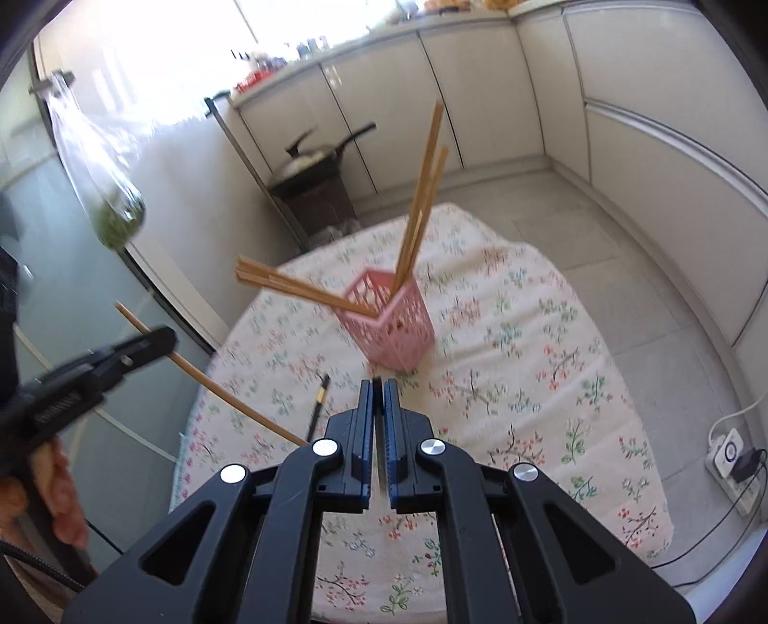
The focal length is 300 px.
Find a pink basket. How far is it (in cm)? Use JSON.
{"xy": [396, 341], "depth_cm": 30.7}
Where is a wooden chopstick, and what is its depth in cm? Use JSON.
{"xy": [425, 172], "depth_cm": 24.1}
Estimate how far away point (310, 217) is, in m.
1.047
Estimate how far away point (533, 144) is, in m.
1.005
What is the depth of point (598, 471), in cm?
18.3
